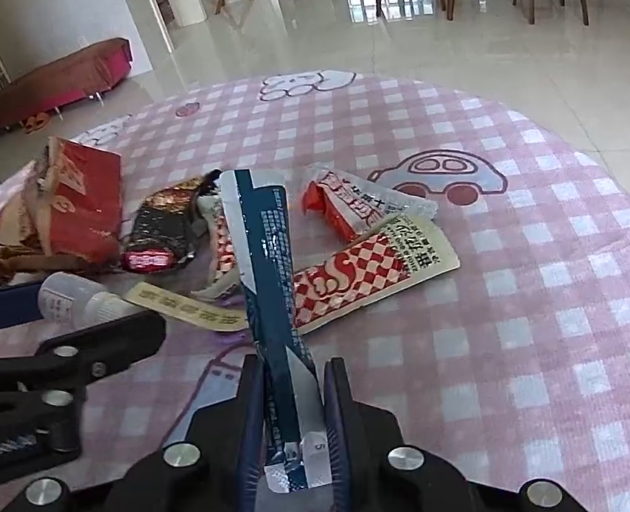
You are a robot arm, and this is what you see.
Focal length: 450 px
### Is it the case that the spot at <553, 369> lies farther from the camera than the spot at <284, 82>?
No.

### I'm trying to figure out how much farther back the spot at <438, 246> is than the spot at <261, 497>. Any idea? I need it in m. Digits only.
0.056

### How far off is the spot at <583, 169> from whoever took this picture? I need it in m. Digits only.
0.203

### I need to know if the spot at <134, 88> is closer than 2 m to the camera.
No.

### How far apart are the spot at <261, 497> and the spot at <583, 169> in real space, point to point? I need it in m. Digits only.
0.211

